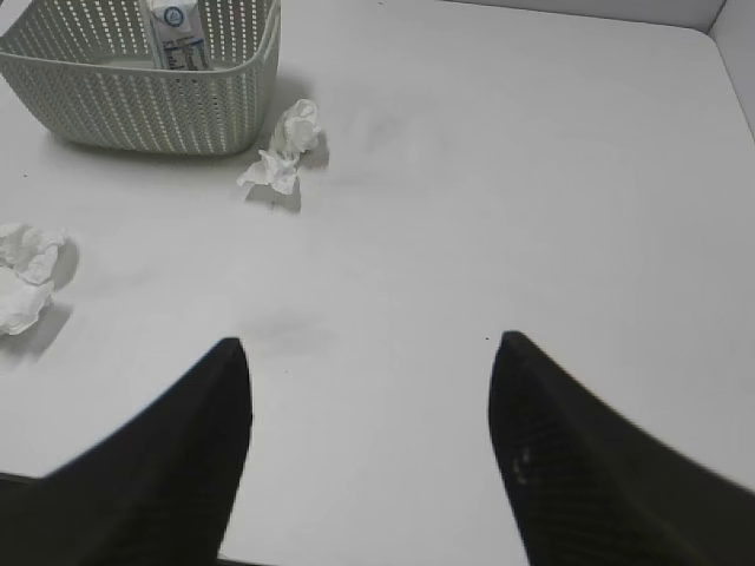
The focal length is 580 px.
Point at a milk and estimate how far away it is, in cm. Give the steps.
Location: (178, 32)
Edge pixels: (151, 40), (203, 29)
Apparent size = sqrt((203 - 151)**2 + (40 - 29)**2) = 53 px
True size ~ 4.3 cm
Depth = focal length * true size / apparent size = 580 * 4.3 / 53 = 47.1 cm
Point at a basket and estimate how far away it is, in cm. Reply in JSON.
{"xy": [143, 100], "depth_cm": 41.7}
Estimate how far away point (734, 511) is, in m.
0.062
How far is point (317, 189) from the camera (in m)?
0.459
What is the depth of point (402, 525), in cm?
29.5
